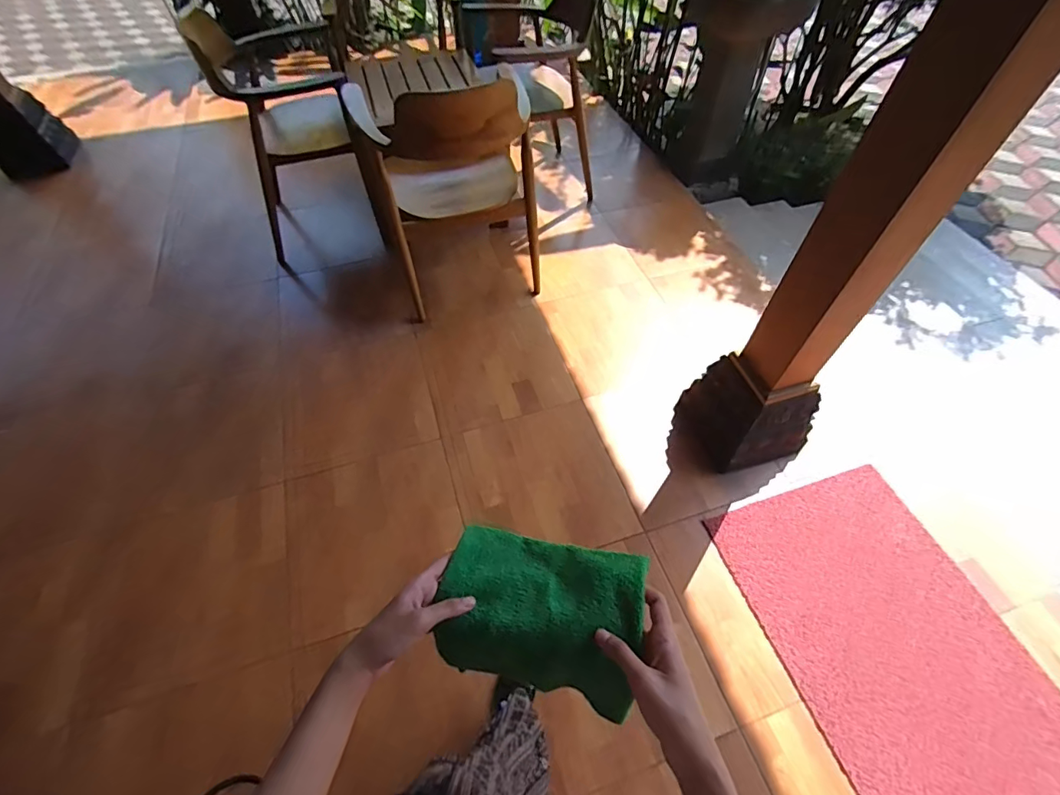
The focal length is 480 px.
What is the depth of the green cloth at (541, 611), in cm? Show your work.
Edge pixels: (434, 601), (643, 641)
Physical size: about 20.0 cm
Size in pixels = sqrt((643 - 434)^2 + (641 - 601)^2) = 213 px
Depth = focal length * physical size / size in pixels = 480 * 20.0 / 213 = 45.1 cm
